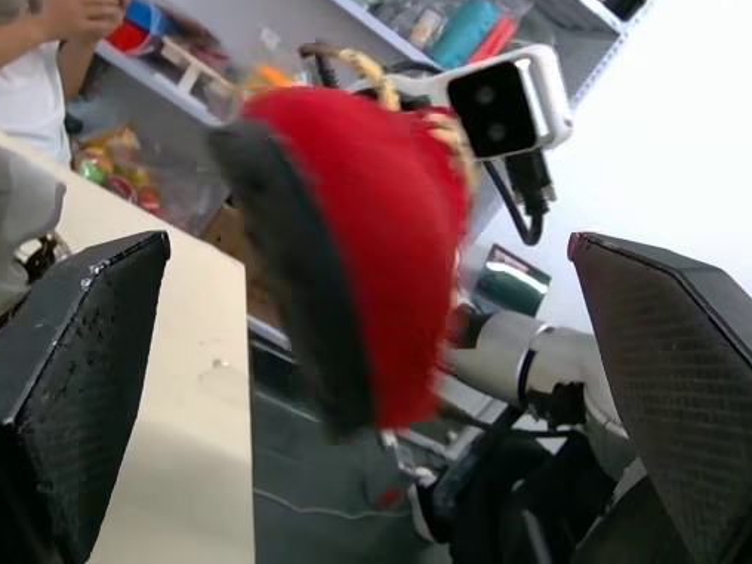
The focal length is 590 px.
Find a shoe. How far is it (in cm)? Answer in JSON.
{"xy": [360, 253], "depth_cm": 10.6}
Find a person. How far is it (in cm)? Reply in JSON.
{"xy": [21, 45], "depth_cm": 96.6}
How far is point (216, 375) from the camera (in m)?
0.58
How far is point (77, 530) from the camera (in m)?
0.07
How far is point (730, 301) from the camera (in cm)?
7.1
